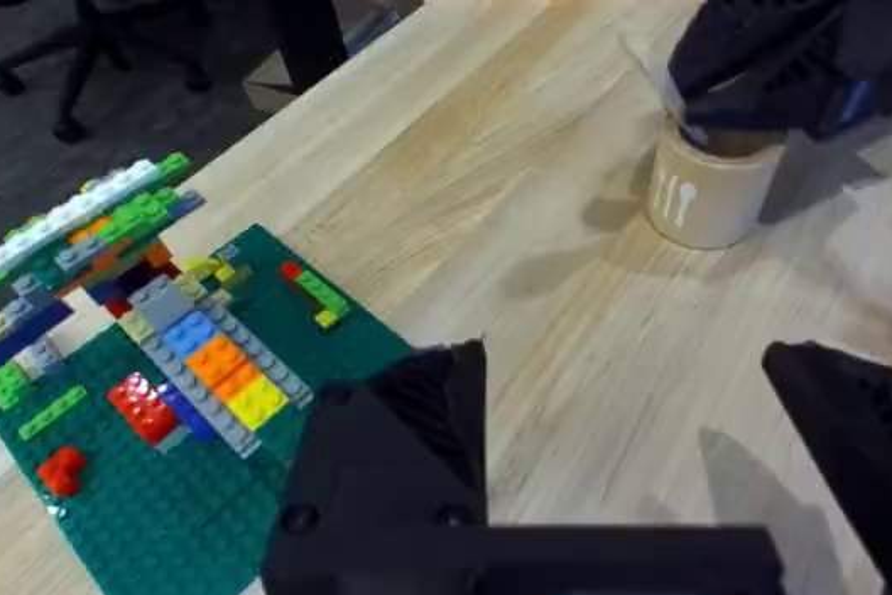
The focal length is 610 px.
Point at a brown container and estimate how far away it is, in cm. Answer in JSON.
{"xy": [707, 188], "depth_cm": 29.5}
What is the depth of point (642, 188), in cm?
35.7
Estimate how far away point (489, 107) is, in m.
0.408
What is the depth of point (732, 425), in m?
0.272
